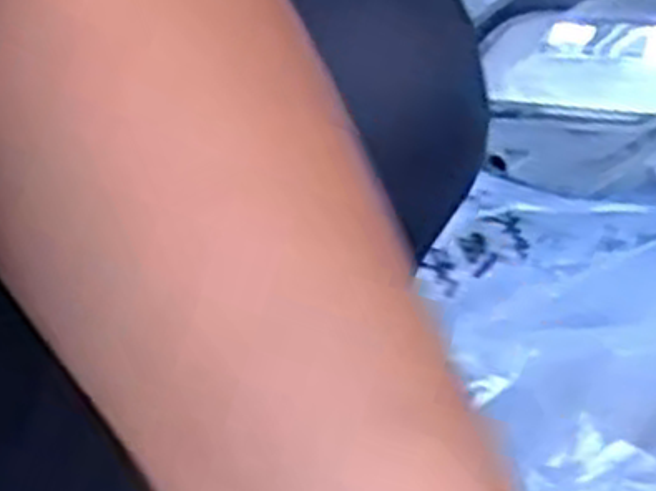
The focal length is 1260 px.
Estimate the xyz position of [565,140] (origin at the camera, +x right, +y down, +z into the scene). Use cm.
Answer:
(16.6, -7.4, 87.3)

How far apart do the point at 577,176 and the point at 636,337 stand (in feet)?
0.452

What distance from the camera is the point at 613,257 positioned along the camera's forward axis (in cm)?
86.8

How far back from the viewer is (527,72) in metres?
0.854

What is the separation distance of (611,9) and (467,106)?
51.1 cm

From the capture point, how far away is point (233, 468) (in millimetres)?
243

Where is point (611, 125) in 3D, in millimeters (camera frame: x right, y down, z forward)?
(197, -84, 863)

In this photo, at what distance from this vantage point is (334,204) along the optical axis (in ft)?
0.877

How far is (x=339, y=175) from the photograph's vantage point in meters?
0.273

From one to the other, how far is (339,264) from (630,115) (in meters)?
0.641

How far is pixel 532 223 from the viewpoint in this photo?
86.9cm

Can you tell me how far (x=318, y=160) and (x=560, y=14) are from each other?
0.698m

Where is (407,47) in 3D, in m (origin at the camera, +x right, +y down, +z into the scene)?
(0.027, -0.067, 0.429)

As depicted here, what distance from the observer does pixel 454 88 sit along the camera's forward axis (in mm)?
433

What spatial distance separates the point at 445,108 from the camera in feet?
1.442

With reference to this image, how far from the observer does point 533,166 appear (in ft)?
2.927

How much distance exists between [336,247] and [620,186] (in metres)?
0.654
